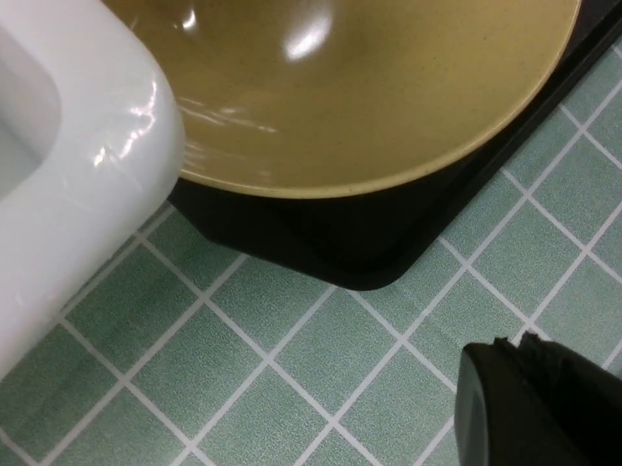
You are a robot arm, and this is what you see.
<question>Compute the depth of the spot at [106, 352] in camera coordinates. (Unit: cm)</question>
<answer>24.5</answer>
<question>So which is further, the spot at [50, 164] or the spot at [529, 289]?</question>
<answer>spot at [529, 289]</answer>
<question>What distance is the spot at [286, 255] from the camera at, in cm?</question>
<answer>25.0</answer>
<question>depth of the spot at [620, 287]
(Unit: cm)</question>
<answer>28.9</answer>
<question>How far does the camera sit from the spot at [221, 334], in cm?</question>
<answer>25.4</answer>
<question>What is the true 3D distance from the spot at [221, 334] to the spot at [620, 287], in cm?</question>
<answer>19.2</answer>
